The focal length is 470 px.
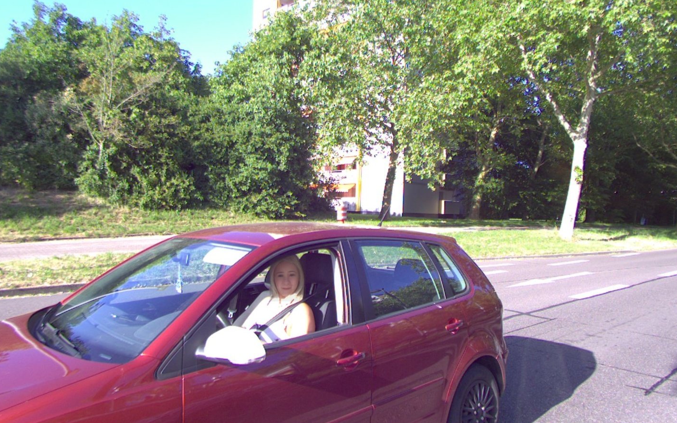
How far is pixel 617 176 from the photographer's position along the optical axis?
51.1 meters

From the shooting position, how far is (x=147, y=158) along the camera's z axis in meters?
20.1

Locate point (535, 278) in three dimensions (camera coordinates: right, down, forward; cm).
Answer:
(477, 158, 1198)

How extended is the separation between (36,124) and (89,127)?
7.69 feet

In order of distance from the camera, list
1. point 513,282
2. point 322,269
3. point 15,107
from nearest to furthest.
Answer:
point 322,269, point 513,282, point 15,107

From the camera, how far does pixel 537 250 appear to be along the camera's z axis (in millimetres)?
18680

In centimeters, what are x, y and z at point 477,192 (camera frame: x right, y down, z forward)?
(1038, -134, 3673)

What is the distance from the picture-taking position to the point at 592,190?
150ft

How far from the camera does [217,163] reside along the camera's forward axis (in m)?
22.1

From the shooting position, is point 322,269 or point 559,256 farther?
point 559,256

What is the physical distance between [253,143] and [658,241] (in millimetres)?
22179

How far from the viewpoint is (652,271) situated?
46.1 feet

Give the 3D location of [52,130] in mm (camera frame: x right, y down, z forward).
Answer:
(-11756, -3180, 18566)

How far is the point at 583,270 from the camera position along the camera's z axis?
45.7 ft

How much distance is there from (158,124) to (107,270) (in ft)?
59.6

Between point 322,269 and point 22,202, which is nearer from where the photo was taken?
point 322,269

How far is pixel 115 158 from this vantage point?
19.5 meters

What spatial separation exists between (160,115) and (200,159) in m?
2.61

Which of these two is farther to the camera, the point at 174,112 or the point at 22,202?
the point at 174,112

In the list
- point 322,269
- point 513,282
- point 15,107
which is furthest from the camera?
point 15,107

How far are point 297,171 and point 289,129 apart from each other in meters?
2.05

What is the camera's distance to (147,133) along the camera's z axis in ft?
67.3

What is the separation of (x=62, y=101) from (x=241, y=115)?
7830 millimetres
